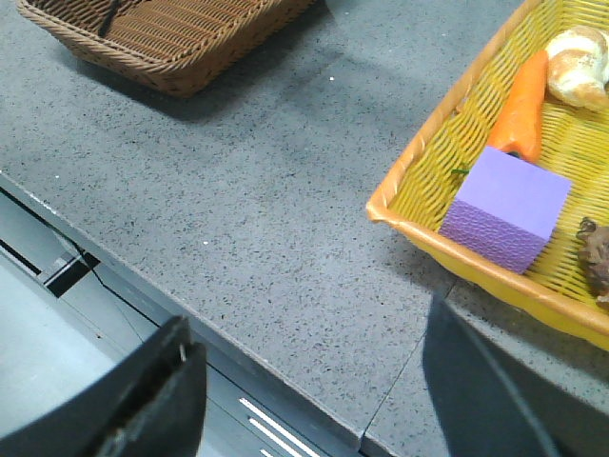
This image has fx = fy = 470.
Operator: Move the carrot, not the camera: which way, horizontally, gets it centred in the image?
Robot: left
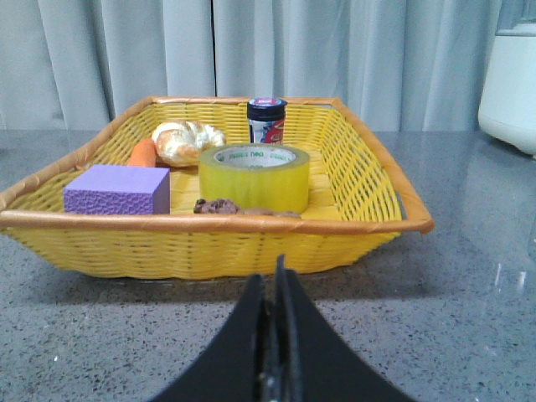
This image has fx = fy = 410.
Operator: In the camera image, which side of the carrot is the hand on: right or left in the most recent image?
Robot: right
